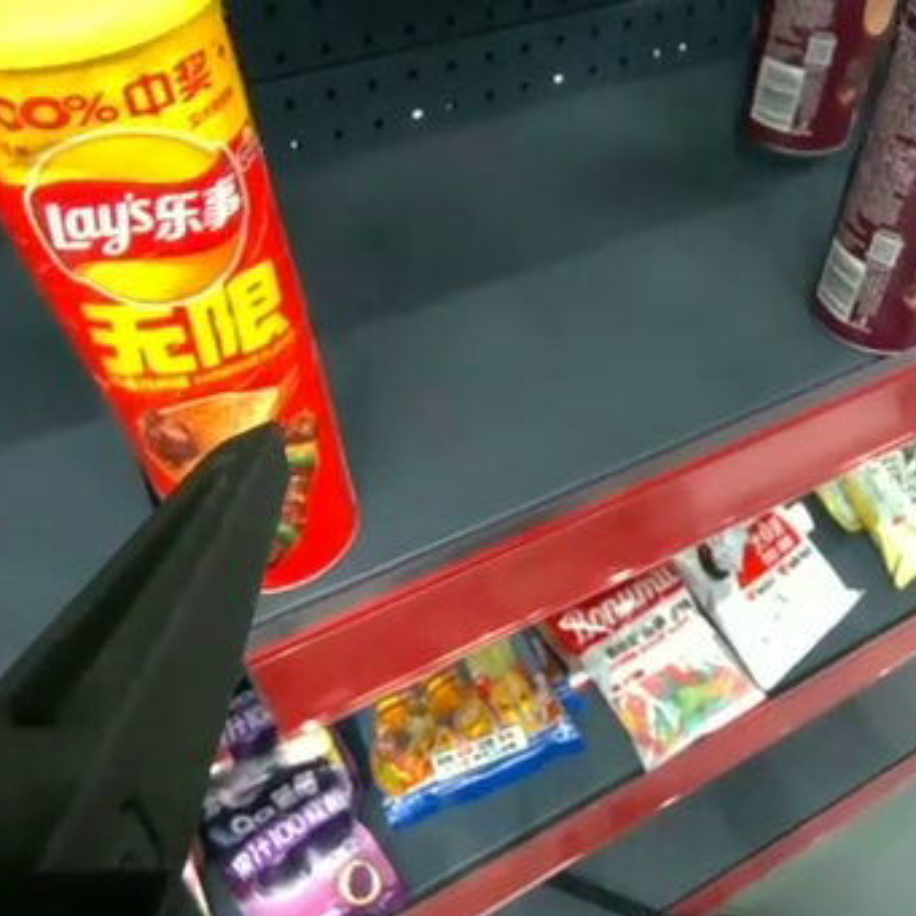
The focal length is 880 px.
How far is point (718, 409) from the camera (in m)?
0.39
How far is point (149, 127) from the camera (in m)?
0.20
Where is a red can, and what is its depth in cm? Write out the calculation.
Location: (181, 269)
Endpoints: (55, 312), (270, 185)
Size in pixels = √((270 − 55)² + (312 − 185)²) = 250 px
Physical size ≈ 6.5 cm
Distance = focal length × physical size / size in pixels = 880 × 6.5 / 250 = 22.9 cm
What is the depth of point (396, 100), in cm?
51.4
